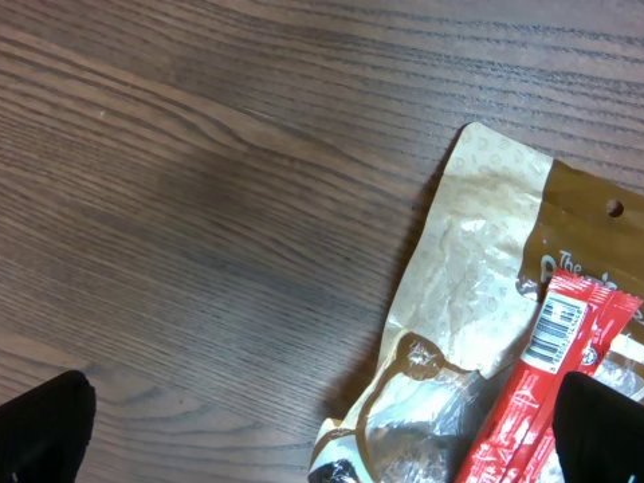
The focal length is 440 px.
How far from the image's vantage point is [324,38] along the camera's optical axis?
19.2 centimetres

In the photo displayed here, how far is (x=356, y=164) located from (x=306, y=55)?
53 mm

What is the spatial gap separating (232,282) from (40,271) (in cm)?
10.7

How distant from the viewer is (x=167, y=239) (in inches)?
8.78

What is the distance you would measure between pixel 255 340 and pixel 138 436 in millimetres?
101

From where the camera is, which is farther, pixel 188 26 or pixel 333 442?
pixel 333 442

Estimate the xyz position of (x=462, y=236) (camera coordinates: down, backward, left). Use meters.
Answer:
(-0.002, -0.203, -0.065)

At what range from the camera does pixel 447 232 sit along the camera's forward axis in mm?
206

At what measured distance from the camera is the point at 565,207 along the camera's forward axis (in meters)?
0.197

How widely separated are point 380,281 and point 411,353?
0.038 meters

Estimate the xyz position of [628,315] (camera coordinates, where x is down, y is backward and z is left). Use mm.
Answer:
(30, -175, -123)

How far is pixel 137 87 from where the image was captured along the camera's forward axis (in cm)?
20.4

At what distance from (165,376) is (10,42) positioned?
0.186 meters

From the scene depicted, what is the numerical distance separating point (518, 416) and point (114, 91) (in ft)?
0.778

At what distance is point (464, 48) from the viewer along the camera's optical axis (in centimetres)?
18.9

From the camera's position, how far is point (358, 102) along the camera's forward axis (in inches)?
7.80

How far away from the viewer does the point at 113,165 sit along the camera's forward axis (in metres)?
0.215

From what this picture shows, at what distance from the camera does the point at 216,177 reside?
0.213m

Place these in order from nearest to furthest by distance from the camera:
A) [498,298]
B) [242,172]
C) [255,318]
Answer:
[498,298] < [242,172] < [255,318]

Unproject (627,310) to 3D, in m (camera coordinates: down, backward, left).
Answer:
(0.028, -0.175, -0.123)

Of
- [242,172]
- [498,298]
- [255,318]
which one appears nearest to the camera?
[498,298]

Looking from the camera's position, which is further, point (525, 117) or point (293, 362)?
point (293, 362)

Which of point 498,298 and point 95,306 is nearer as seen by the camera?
point 498,298
